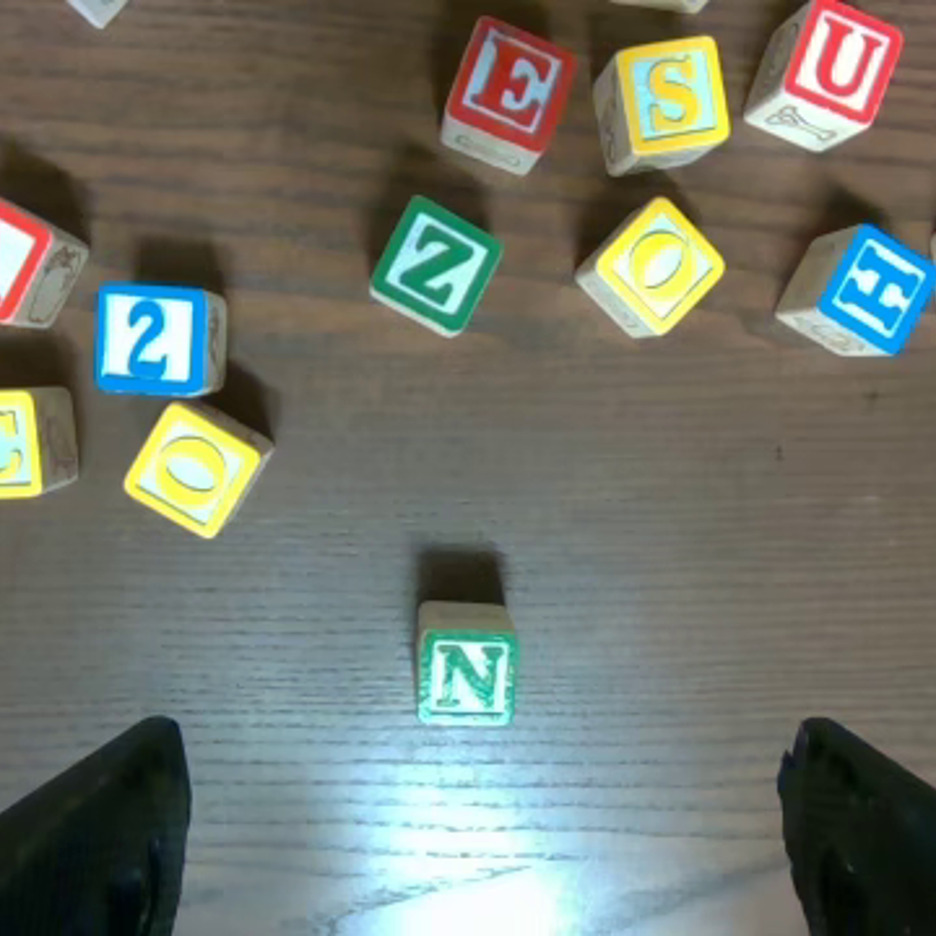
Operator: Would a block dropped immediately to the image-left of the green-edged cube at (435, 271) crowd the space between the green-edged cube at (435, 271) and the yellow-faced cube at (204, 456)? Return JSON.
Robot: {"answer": "yes"}
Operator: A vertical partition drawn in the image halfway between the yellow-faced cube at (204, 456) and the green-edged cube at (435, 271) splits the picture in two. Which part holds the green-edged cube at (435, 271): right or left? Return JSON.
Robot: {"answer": "right"}
